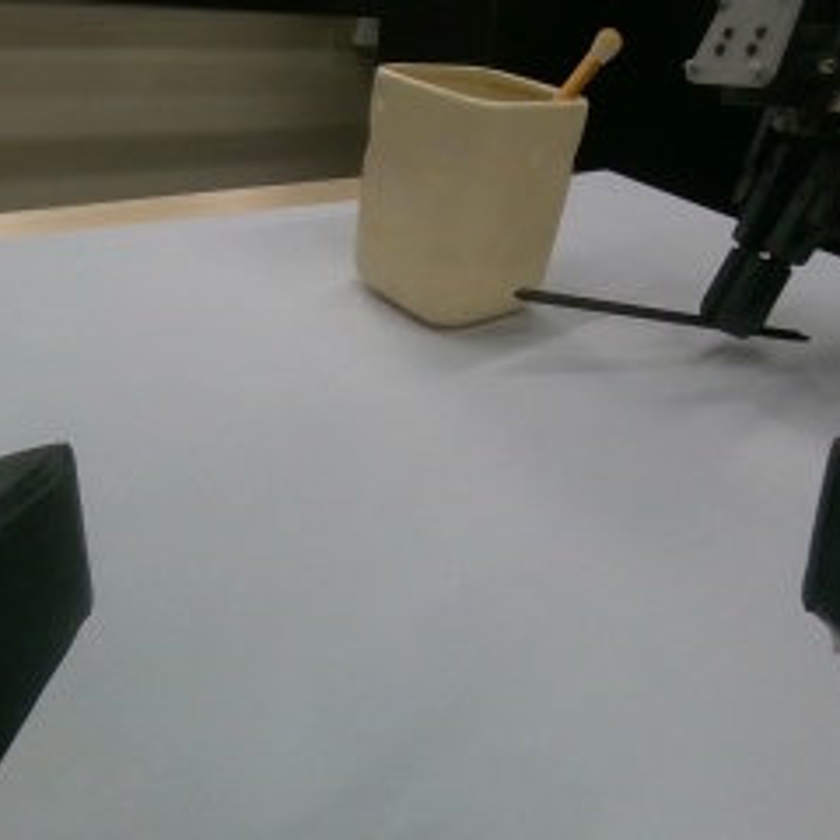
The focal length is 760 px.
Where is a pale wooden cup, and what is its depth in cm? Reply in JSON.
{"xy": [470, 194], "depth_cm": 33.9}
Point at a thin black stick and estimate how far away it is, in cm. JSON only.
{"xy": [617, 309], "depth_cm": 39.3}
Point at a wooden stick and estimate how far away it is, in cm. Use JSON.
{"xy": [589, 61], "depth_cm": 35.1}
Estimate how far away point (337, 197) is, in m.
0.606
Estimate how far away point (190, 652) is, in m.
0.202
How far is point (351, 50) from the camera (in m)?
1.719
